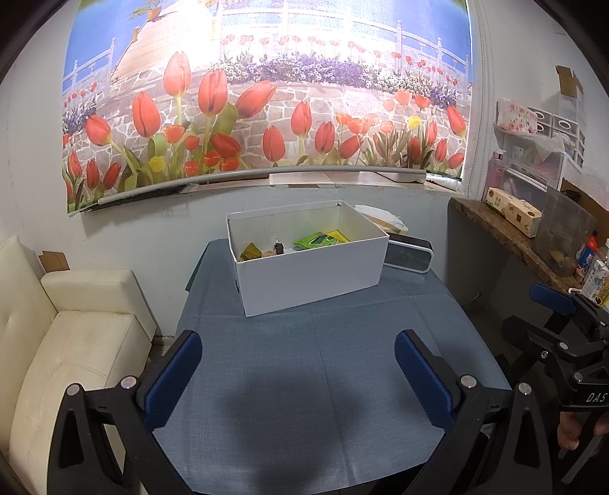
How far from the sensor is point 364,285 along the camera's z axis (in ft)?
1.55

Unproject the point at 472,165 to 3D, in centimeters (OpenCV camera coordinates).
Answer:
(66.8, -38.0, 66.2)

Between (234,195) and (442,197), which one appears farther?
(442,197)

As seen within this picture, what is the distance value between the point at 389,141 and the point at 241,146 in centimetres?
44.6

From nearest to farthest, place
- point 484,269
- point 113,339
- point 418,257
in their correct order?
point 418,257 → point 113,339 → point 484,269

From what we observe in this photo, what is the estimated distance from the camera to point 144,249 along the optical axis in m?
0.69

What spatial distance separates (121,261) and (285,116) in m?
0.76

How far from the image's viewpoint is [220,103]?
47.1 cm

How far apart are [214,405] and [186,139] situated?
23.89 inches

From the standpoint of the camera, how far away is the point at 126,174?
19.74 inches

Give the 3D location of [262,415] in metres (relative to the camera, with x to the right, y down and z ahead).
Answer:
(-0.050, 0.201, 0.259)

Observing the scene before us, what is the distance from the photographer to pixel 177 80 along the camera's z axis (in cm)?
39.7

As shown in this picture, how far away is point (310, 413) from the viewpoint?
264 mm

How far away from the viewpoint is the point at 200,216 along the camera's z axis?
2.194 feet

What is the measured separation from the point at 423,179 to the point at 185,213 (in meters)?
0.85

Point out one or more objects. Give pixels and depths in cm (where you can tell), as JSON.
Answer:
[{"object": "yellow packet", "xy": [249, 252], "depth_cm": 51.4}, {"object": "cream sofa", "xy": [57, 335]}, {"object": "white open box", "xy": [312, 274], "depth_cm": 40.1}, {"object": "wooden counter", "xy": [506, 236]}, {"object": "blue-clothed table", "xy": [305, 381], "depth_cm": 30.6}, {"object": "green snack packet", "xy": [318, 240], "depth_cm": 54.9}]

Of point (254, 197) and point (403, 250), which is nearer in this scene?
point (403, 250)

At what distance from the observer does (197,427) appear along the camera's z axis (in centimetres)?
23.3
